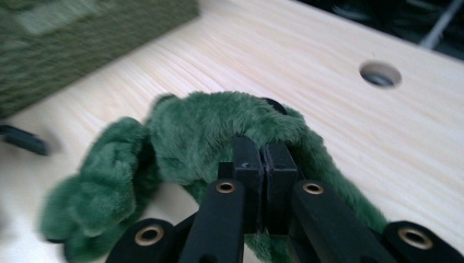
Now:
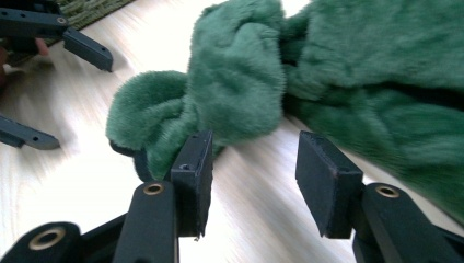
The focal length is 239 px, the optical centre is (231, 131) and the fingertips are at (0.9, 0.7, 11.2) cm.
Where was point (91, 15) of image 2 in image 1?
[32, 99]
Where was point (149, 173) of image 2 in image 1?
[72, 256]
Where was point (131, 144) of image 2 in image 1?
[59, 235]
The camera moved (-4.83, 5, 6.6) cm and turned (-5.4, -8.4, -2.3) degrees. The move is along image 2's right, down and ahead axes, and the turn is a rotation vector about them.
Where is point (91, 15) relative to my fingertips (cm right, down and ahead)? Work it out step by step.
Same point in image 1: (32, 99)
Lens distortion: small
Without the rotation = (32, 99) rotated by (5.4, 8.4, 2.3) degrees = (84, 73)
Disparity in y = 73 - 15 = 58 px
Pixels from centre = 73 - 131 = -58 px
Depth = (focal length * move down - pixels from centre * move ahead) / disparity = (239 * 5 - (-58) * 6.6) / 58 = (1195 - (-382.8)) / 58 = 1577.8 / 58 = 27.2 cm
Right of the camera: about -16.2 cm
Down from the camera: about -13.3 cm
Offset = (right, down, depth) - fingertips = (-16.2, -13.3, 27.2) - (0.9, 0.7, 11.2) = (-17.1, -14.0, 16.0) cm
Would the fingertips close on that exact spot? no
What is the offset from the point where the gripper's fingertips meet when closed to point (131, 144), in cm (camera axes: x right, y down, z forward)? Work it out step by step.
Same point in image 1: (59, 235)
Lens distortion: small
Without the rotation = (59, 235) rotated by (5.4, 8.4, 2.3) degrees = (109, 196)
Disparity in y = 196 - 144 = 52 px
Pixels from centre = 196 - 131 = 65 px
Depth = (focal length * move down - pixels from centre * move ahead) / disparity = (239 * 5 - 65 * 6.6) / 52 = (1195 - 429) / 52 = 766 / 52 = 14.7 cm
Right of the camera = (x - centre x) * depth / focal length = (131 - 231) * 14.7 / 239 = -6.2 cm
Down from the camera = (y - centre y) * depth / focal length = (144 - 131) * 14.7 / 239 = 0.8 cm
Offset = (right, down, depth) - fingertips = (-6.2, 0.8, 14.7) - (0.9, 0.7, 11.2) = (-7.1, 0.1, 3.5) cm
Would the fingertips close on that exact spot? no
